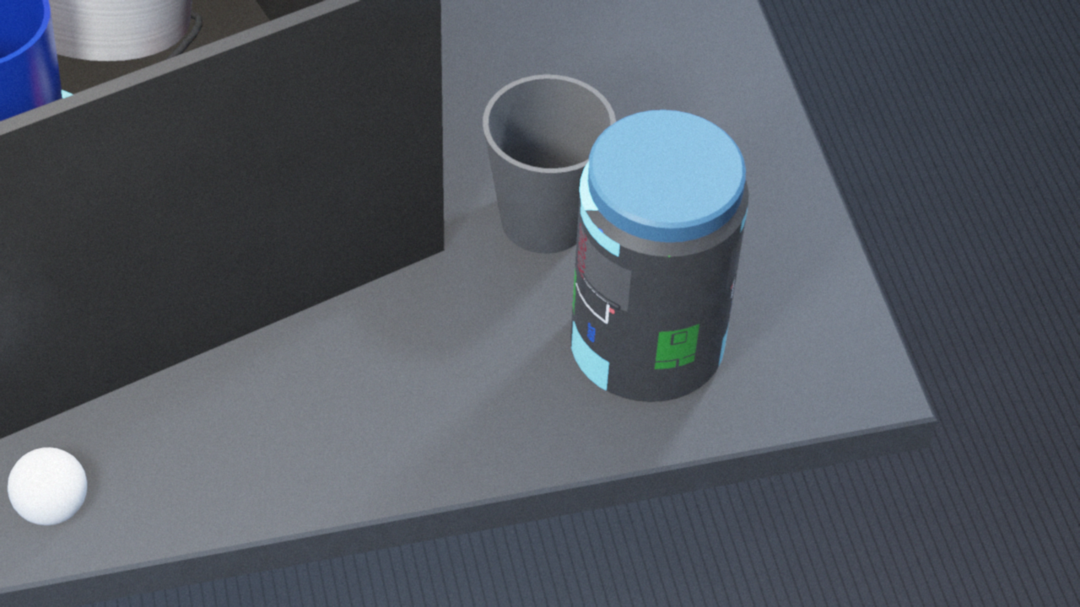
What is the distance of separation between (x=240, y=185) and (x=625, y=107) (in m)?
0.30

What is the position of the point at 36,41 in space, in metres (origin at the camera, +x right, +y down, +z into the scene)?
(-0.255, -0.133, 1.054)

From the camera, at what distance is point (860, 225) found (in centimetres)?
231.7

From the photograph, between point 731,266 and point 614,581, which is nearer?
point 731,266

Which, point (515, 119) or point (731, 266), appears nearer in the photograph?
point (731, 266)

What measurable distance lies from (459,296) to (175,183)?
0.673 feet

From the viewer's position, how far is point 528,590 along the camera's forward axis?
201.9 cm

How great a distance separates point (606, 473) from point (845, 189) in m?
1.29

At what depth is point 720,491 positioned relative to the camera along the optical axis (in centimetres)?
209.5

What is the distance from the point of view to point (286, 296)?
3.798 feet

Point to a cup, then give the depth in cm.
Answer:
(542, 139), 120.8 cm

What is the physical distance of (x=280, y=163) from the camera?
1.07 meters

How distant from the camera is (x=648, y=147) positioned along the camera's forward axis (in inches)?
41.49

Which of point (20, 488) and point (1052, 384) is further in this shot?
point (1052, 384)

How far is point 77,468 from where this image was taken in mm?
1070

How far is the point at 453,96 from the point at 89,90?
34.5 centimetres

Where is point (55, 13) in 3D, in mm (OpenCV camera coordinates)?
(-263, -158, 1128)

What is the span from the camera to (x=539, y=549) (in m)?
2.05
